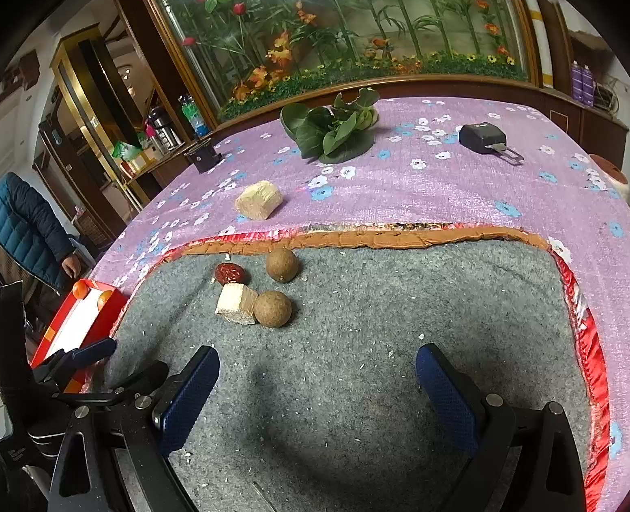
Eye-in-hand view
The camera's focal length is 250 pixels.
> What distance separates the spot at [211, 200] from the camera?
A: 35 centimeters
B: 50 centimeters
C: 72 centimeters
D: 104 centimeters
A
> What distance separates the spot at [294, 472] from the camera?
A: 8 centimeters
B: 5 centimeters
A
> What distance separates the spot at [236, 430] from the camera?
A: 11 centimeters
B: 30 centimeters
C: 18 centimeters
A
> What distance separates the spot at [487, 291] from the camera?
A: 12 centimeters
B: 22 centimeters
A
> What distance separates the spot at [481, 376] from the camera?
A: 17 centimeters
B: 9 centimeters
B
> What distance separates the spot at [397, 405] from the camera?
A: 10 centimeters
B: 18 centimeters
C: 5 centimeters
A
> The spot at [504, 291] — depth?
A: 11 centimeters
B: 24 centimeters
A
